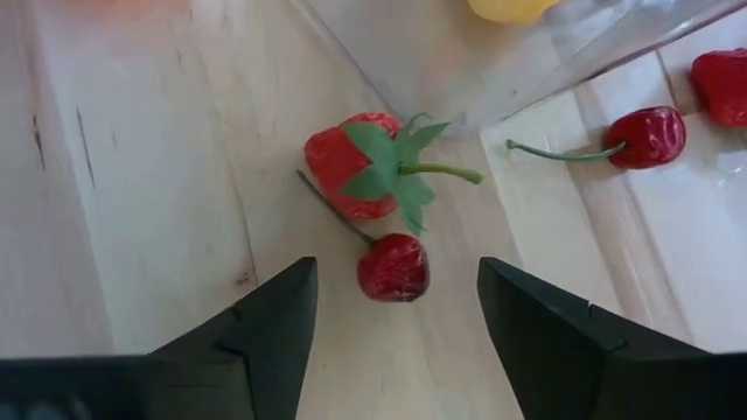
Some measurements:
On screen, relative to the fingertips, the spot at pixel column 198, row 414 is lower.
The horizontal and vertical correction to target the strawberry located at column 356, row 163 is 0.6 in to the left and 1.2 in up.
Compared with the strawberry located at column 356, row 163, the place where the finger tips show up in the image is lower.
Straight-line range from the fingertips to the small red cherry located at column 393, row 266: 0.2 in.
